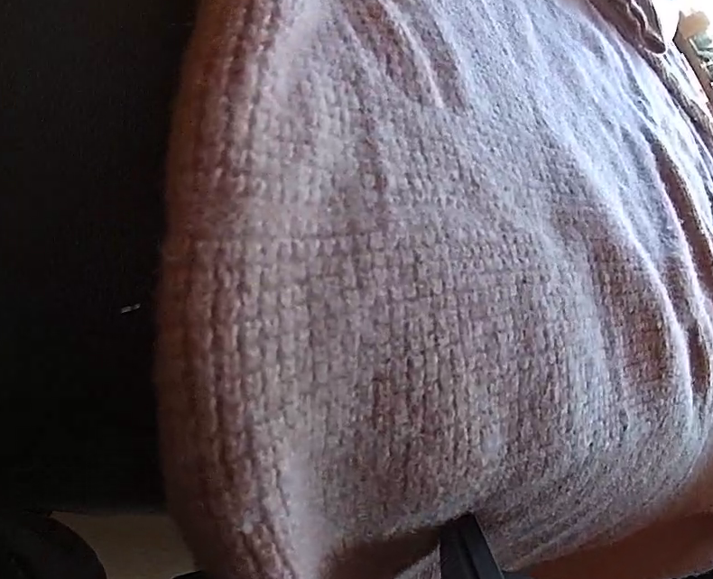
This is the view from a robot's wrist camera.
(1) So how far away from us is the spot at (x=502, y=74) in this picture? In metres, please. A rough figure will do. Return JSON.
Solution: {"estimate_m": 0.15}
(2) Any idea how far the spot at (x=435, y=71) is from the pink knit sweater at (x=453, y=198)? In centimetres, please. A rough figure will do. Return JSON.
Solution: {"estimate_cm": 4}
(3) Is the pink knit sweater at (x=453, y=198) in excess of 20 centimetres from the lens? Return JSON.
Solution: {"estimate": false}
